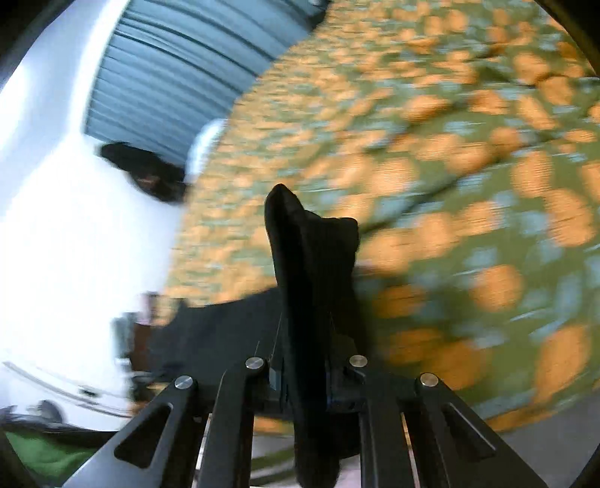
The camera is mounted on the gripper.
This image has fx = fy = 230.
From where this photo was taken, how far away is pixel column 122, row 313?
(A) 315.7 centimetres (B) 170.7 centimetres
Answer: B
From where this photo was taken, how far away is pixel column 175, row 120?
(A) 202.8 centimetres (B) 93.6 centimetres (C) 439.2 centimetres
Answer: A
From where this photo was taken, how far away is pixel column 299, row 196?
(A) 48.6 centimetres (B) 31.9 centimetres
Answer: B
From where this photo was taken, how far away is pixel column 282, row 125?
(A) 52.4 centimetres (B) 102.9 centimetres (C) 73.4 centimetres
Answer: A
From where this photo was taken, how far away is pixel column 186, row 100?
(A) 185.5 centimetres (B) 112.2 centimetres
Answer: A
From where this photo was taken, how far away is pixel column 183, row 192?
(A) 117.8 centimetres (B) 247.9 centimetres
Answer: B
